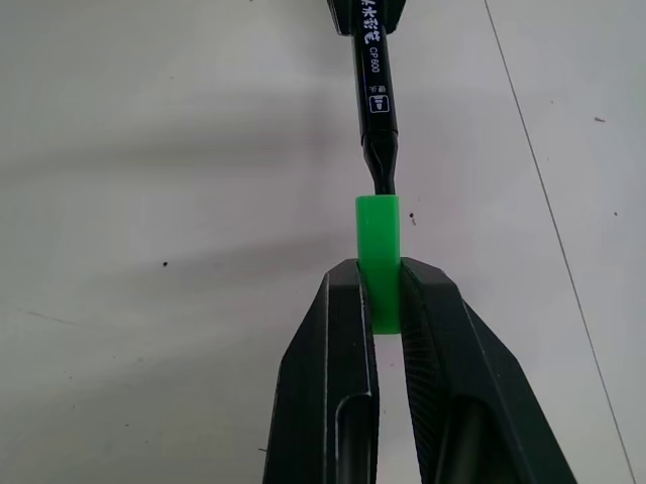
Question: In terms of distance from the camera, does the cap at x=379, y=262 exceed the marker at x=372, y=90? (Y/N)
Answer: N

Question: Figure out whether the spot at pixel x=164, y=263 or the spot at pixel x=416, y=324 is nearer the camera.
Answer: Of the spot at pixel x=416, y=324 and the spot at pixel x=164, y=263, the lower depth value goes to the spot at pixel x=416, y=324.

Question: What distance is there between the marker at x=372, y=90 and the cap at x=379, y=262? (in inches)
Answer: The distance from the marker at x=372, y=90 to the cap at x=379, y=262 is 2.3 in.

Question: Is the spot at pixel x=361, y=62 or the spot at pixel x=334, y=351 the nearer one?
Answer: In the depth comparison of the spot at pixel x=361, y=62 and the spot at pixel x=334, y=351, the closer one is the spot at pixel x=334, y=351.

